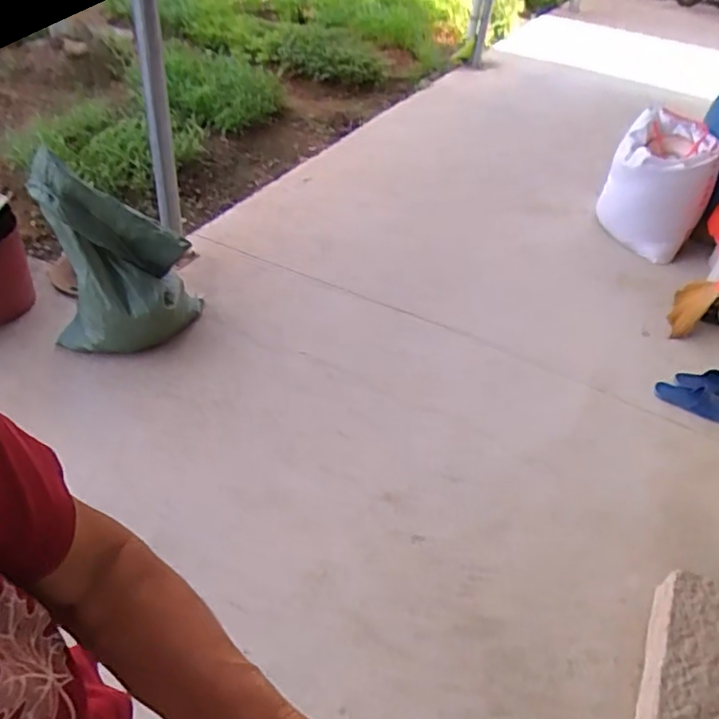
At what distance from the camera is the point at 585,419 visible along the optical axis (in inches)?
71.79

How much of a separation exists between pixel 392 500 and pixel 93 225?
1.14m

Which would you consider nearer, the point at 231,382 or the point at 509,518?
the point at 509,518

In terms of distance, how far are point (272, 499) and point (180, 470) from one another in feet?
0.86

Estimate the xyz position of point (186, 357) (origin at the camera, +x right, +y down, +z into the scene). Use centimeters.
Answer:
(-59.6, -0.7, 200.9)

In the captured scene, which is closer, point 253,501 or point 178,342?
point 253,501

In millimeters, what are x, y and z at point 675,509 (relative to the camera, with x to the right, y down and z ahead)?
(883, 420, 1631)

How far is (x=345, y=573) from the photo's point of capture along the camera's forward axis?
4.478ft

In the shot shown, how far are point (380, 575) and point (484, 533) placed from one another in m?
0.31

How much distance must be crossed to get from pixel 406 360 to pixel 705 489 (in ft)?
3.16

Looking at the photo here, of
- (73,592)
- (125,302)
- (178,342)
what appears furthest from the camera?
(178,342)

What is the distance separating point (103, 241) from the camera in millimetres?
1685

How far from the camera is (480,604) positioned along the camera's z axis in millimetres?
1371

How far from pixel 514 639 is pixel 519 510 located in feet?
1.13

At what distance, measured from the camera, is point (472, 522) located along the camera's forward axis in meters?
1.53

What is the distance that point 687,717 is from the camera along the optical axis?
1115 mm

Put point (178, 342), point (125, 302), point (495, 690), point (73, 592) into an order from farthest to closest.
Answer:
point (178, 342)
point (125, 302)
point (495, 690)
point (73, 592)

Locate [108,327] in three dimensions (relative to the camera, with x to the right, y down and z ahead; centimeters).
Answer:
(-77.3, -9.9, 179.5)

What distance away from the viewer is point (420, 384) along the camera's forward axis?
186.9 cm

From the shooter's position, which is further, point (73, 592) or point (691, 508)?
point (691, 508)

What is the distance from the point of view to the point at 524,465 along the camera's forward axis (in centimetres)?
166.9

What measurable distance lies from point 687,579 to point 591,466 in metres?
0.42

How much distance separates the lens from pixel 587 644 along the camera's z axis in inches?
51.90
